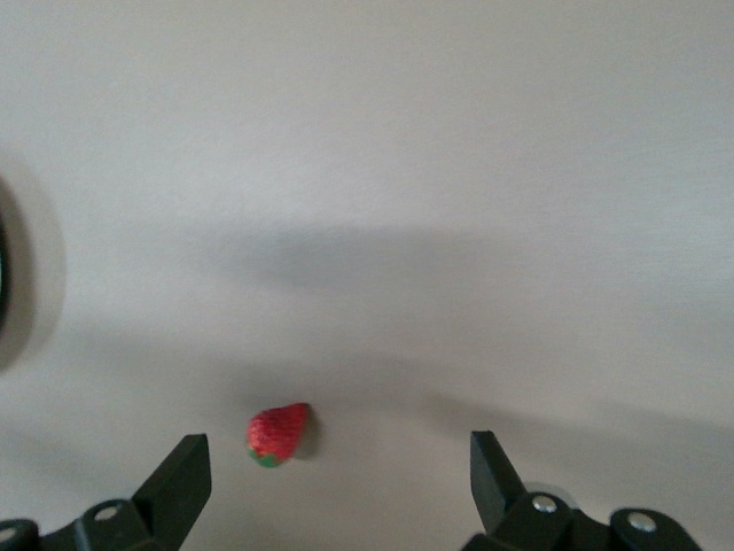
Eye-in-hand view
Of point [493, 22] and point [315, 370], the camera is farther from point [315, 370].
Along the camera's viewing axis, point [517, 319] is 21.7 centimeters out.
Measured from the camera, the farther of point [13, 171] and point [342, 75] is point [13, 171].
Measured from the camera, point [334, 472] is 26.0 centimeters away.
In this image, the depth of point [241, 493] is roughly 28.6 centimeters.
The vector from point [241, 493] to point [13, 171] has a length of 29.9 centimeters.
